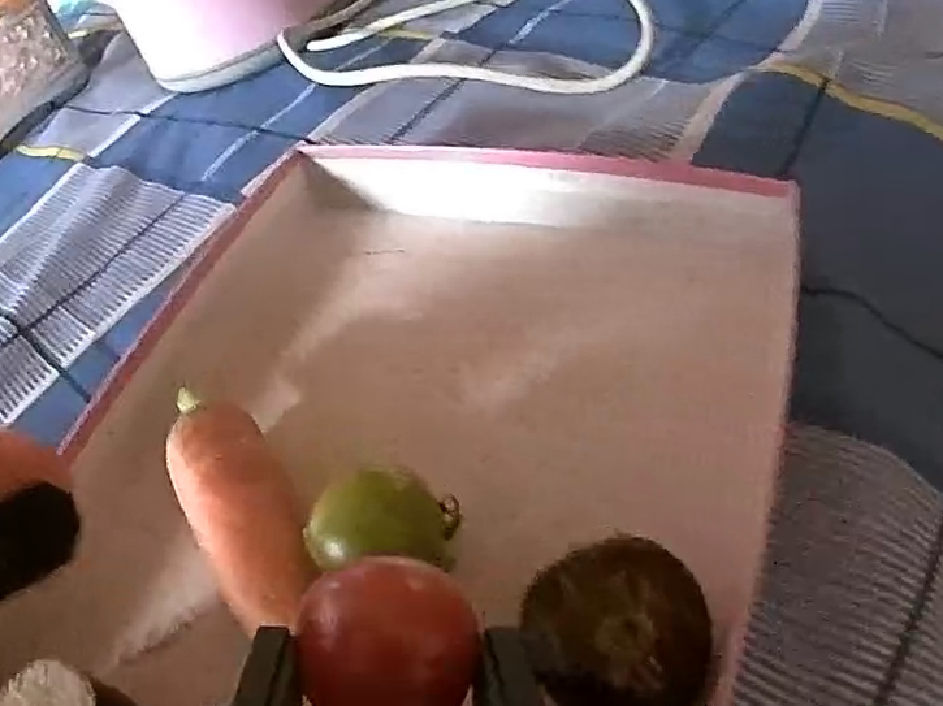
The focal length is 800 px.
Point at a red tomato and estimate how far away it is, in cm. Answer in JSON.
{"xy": [392, 648], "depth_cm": 10.9}
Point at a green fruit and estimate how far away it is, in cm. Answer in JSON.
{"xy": [376, 518], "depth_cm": 18.4}
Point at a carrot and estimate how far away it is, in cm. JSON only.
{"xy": [232, 502], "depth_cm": 19.9}
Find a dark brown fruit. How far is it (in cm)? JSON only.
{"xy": [615, 627], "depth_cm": 15.8}
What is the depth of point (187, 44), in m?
0.43
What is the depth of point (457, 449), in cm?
22.6
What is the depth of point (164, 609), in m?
0.22
